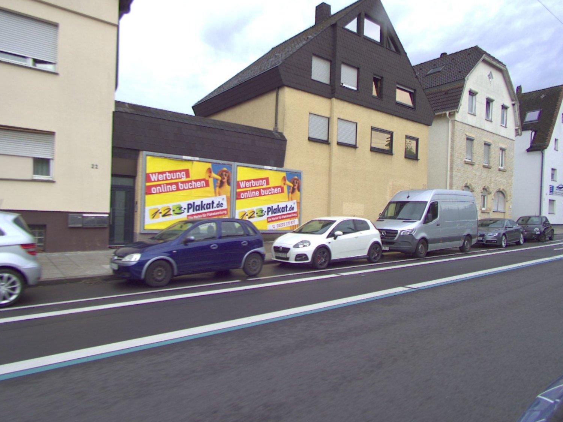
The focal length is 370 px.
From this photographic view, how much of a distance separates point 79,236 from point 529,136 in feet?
135

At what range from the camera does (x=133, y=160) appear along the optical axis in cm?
1293

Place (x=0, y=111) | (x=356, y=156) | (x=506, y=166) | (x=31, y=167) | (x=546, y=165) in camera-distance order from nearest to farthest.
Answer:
1. (x=0, y=111)
2. (x=31, y=167)
3. (x=356, y=156)
4. (x=506, y=166)
5. (x=546, y=165)

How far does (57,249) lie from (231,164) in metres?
7.10

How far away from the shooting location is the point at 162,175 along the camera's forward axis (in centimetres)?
1330

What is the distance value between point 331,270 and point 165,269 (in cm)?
452

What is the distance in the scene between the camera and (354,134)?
776 inches

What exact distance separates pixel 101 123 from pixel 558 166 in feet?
141

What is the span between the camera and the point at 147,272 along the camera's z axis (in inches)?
295

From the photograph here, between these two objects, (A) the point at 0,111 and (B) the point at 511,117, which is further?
(B) the point at 511,117

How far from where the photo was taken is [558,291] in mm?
7693

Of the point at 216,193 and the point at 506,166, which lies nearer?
the point at 216,193

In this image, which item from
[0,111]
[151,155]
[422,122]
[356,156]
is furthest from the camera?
[422,122]

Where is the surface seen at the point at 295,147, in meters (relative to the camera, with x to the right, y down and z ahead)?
(0.62, -2.82, 17.42)

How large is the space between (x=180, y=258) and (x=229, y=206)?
725cm

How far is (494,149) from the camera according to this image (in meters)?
30.0

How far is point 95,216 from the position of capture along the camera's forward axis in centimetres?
1150

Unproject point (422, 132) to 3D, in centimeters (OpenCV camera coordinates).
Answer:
(852, -458, 2353)

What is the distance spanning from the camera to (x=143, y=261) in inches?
292

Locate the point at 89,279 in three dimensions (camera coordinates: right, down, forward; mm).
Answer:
(-4410, 1517, 8203)

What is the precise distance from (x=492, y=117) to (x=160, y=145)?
2658 centimetres

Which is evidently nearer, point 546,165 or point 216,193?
point 216,193

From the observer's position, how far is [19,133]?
1031cm
